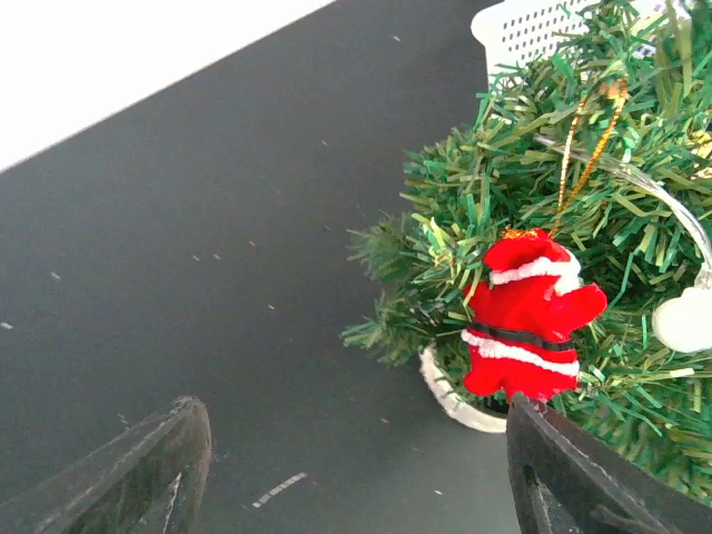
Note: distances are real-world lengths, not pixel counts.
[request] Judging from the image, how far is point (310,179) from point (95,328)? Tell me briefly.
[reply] Going straight from point (310,179) to point (95,328) covers 25.3 cm.
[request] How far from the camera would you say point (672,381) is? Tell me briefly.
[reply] From the lens, point (672,381) is about 15.4 cm away.
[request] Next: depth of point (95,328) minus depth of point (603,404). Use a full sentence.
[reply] The depth of point (95,328) minus the depth of point (603,404) comes out to 20.5 cm.
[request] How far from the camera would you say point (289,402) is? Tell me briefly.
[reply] The camera is separated from point (289,402) by 35.1 cm.
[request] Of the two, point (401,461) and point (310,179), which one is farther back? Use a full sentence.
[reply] Between point (401,461) and point (310,179), the object deeper in the scene is point (310,179).
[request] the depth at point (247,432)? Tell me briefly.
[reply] Point (247,432) sits 33.9 cm from the camera.
